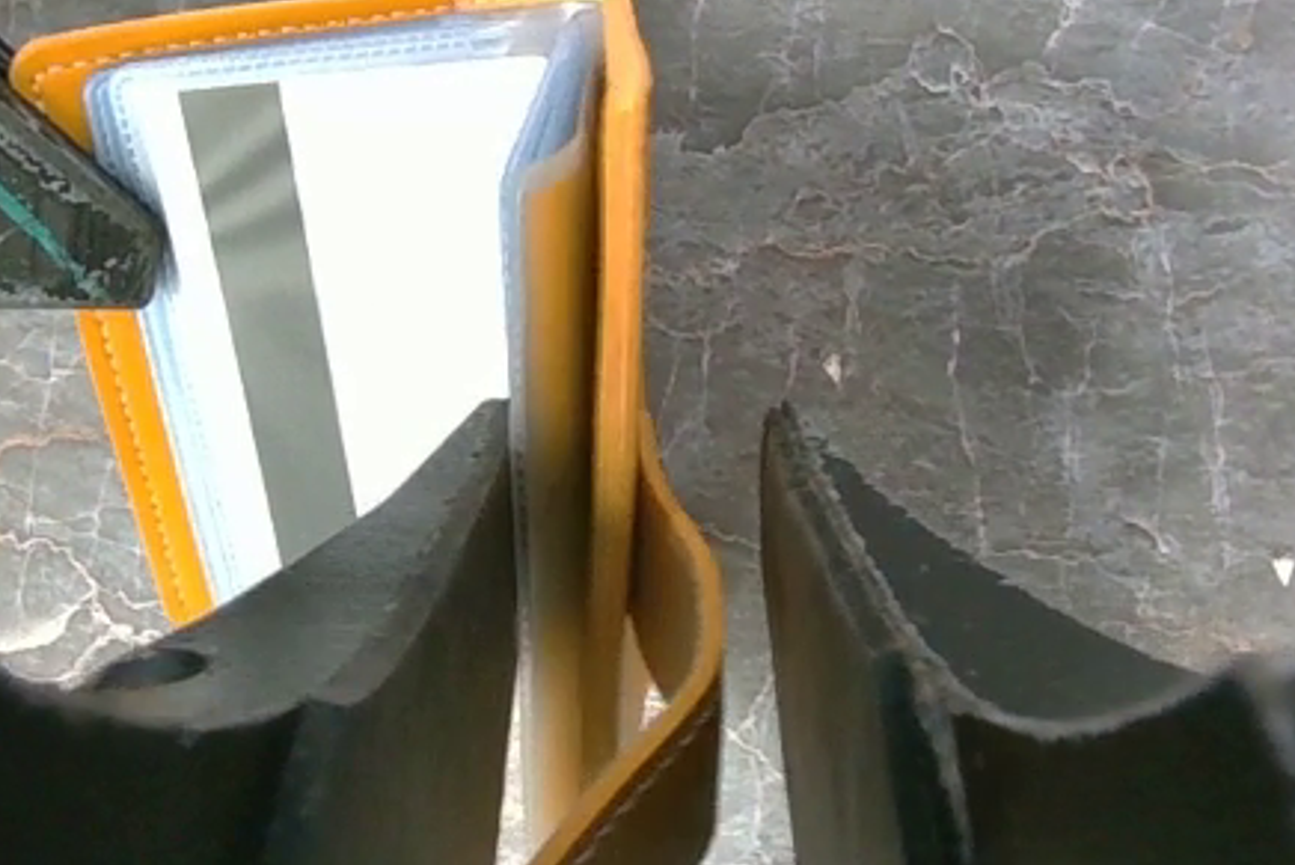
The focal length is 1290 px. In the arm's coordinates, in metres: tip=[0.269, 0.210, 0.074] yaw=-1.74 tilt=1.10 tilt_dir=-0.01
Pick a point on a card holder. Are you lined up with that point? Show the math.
Card holder: at (622, 590)
Spot straight below the gripper: (642, 424)
Error right in the picture ≈ -0.002 m
Error up in the picture ≈ -0.019 m
Picture right, in the arm's axes = (cos(yaw), sin(yaw)) = (cos(-1.74), sin(-1.74)) = (-0.168, -0.986)
Picture up, in the arm's axes = (-sin(yaw), cos(yaw)) = (0.986, -0.168)
Move = error right * picture right + error up * picture up = -0.002 * (-0.168, -0.986) + (-0.019) * (0.986, -0.168) = (-0.018, 0.005) m
Target = tip + move = (0.269, 0.210) + (-0.018, 0.005) = (0.251, 0.215) m
Length of the move = sqrt((-0.018)^2 + 0.005^2) = 0.019 m
Lined up (within 0.02 m)? 0.019 < 0.02, so yes
